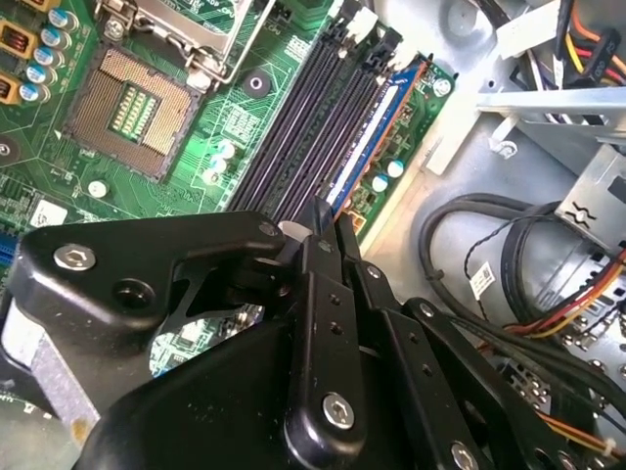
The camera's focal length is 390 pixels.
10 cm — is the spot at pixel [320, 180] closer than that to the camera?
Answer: no
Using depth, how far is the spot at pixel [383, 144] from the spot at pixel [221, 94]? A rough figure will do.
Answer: 8 cm
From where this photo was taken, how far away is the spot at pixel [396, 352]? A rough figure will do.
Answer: 9 cm
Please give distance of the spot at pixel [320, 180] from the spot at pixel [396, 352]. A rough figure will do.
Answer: 11 cm
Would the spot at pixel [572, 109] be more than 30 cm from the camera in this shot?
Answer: no
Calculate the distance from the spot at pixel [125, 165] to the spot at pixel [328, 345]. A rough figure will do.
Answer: 13 cm
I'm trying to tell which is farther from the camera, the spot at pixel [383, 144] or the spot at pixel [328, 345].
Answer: the spot at pixel [383, 144]
